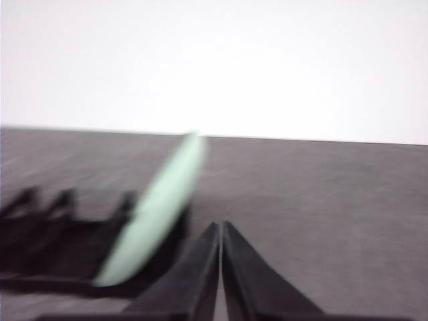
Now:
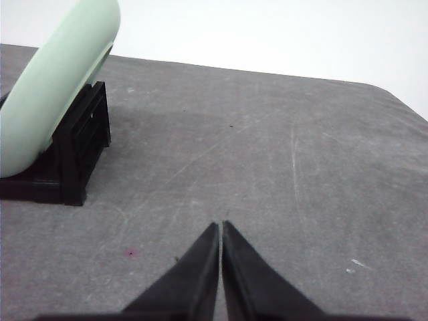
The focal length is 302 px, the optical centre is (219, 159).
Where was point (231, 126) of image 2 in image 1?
[293, 208]
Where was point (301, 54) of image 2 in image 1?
[360, 122]
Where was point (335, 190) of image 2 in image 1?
[397, 285]
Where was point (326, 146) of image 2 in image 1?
[389, 230]
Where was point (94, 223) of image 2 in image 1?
hidden
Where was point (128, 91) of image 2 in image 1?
[200, 174]
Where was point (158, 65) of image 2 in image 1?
[225, 141]
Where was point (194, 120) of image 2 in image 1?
[259, 203]
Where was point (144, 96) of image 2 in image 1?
[215, 178]
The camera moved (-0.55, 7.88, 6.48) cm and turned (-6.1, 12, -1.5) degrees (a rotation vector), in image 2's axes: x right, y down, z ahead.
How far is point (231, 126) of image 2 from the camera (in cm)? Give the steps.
In image 1: (293, 208)
Lens distortion: small
Without the rotation = (293, 208) rotated by (6.1, -12, 1.5) degrees = (227, 175)
Disparity in y = 175 − 126 = 49 px
Pixels from centre = 175 − 159 = 16 px
Depth = (focal length × move down − pixels from centre × move ahead) / disparity = (302 × 7.88 − 16 × 6.48) / 49 = (2379.76 − 103.68) / 49 = 2276.08 / 49 = 46.5 cm
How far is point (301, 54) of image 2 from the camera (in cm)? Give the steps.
In image 1: (360, 122)
Lens distortion: small
Without the rotation = (360, 122) rotated by (6.1, -12, 1.5) degrees = (292, 95)
Disparity in y = 95 − 54 = 41 px
Pixels from centre = 95 − 159 = -64 px
Depth = (focal length × move down − pixels from centre × move ahead) / disparity = (302 × 7.88 − (-64) × 6.48) / 41 = (2379.76 − (-414.72)) / 41 = 2794.48 / 41 = 68.2 cm
